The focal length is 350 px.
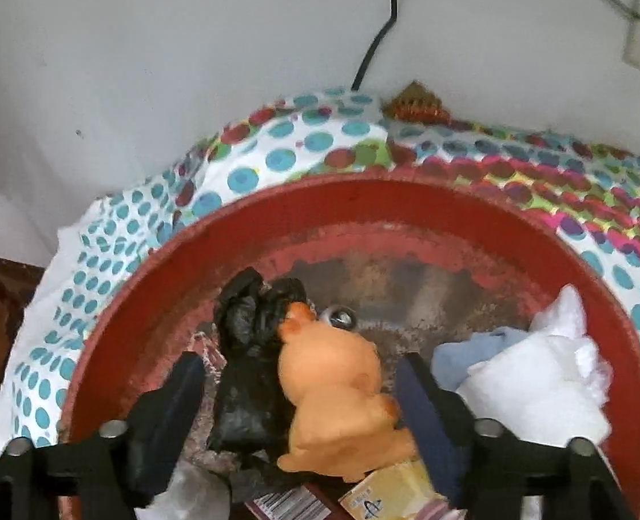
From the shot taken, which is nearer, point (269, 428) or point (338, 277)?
point (269, 428)

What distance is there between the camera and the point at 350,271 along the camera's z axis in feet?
0.751

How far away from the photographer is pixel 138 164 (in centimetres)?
49.2

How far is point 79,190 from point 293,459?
0.686 meters

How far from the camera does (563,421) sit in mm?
87

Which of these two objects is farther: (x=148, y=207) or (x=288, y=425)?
(x=148, y=207)

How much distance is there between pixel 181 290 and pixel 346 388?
0.458 feet

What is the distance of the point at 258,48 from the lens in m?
0.323

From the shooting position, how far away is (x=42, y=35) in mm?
302

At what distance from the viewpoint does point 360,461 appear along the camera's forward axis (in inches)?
4.83

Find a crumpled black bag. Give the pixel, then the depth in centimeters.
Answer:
(249, 365), 15.6 centimeters

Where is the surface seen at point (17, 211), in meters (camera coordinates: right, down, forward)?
(-0.825, -0.140, 0.694)

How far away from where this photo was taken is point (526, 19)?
23.1cm

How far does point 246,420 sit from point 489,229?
7.41 inches

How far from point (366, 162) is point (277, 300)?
5.83 inches

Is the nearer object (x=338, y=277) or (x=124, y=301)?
(x=124, y=301)

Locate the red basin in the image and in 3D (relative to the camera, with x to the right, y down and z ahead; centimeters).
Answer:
(209, 245), at (-7.1, -1.0, 22.0)

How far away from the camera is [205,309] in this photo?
218mm

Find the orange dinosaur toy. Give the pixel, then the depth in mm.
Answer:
(337, 407), 114 mm

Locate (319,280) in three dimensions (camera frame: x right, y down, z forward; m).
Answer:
(0.000, 0.013, 0.227)
